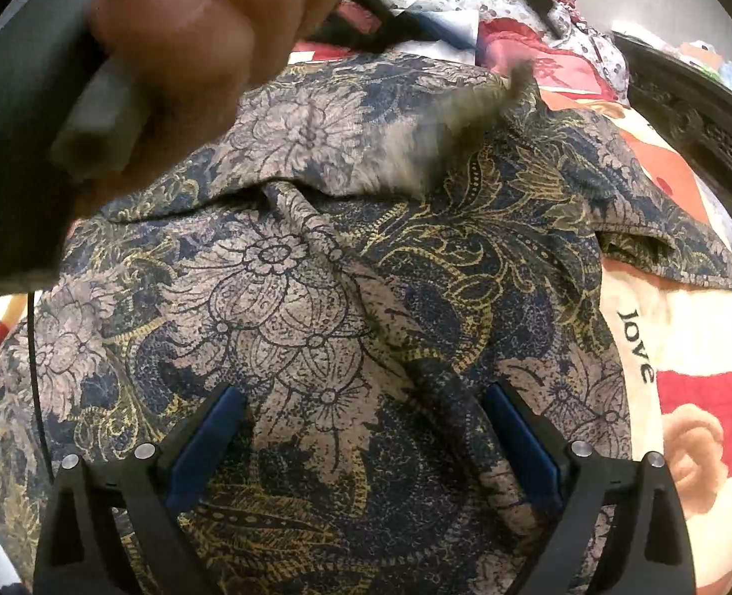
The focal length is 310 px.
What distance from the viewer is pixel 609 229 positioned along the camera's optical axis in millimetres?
155

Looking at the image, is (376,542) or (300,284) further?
(300,284)

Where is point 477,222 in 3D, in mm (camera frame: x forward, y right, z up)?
(149, 58, 39)

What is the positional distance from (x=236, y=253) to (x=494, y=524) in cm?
16.8

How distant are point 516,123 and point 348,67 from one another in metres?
0.168

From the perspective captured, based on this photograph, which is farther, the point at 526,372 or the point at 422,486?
the point at 526,372

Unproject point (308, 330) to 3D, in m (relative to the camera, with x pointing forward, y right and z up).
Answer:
(0.124, -0.024, -0.014)

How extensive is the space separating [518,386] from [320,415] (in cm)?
7.8

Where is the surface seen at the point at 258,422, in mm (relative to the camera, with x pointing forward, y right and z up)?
(104, -40, -47)

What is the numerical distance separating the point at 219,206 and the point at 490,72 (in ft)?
0.893

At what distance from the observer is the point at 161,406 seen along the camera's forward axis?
0.104m

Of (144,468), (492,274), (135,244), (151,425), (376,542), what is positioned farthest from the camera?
(135,244)

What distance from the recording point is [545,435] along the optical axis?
0.069m

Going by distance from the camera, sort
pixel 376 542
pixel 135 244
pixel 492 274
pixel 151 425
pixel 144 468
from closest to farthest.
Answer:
pixel 144 468 → pixel 376 542 → pixel 151 425 → pixel 492 274 → pixel 135 244

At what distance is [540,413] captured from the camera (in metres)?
0.102

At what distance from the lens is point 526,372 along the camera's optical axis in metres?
0.111

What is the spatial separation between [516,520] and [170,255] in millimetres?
213

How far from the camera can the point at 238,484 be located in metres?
0.088

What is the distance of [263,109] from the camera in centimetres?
21.7

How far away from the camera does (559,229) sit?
14.1 cm

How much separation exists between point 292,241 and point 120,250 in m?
0.141

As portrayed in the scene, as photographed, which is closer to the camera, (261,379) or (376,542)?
(376,542)

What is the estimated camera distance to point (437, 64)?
227mm
